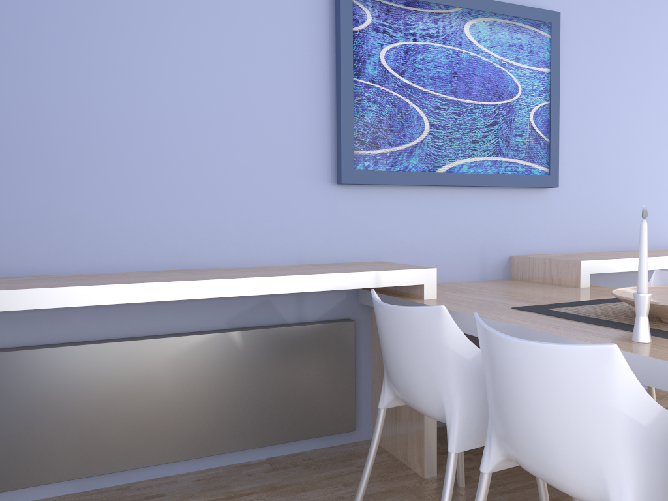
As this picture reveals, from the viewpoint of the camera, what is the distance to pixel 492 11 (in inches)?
111

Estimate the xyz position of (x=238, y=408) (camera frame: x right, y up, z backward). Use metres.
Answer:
(-0.39, -0.65, -2.38)

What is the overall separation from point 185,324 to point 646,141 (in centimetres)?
280

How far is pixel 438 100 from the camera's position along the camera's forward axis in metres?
2.71

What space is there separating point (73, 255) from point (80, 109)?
55cm

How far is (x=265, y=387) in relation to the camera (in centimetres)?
242

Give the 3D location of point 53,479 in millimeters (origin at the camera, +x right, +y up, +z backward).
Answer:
(-1024, -836, -2110)

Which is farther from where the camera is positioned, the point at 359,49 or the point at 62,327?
the point at 359,49

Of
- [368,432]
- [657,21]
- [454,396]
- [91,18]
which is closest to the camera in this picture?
[454,396]

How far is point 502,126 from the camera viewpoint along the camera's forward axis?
2873mm

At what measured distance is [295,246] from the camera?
2535 mm

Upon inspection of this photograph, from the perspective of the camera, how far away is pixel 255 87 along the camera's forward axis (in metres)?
2.43

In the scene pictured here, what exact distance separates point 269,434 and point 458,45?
1.97 metres

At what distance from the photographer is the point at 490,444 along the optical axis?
59.5 inches

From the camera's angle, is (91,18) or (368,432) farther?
(368,432)

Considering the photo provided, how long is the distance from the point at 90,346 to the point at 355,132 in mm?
1388

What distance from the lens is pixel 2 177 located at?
207 centimetres

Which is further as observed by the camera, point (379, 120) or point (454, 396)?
point (379, 120)

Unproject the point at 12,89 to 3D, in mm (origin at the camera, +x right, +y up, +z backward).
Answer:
(-1153, 576, -2073)

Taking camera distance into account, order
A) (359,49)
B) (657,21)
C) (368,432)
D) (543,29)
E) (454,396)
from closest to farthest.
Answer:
1. (454,396)
2. (359,49)
3. (368,432)
4. (543,29)
5. (657,21)

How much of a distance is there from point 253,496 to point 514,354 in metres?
1.33

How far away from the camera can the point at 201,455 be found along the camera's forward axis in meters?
2.33

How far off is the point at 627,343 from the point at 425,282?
2.98ft
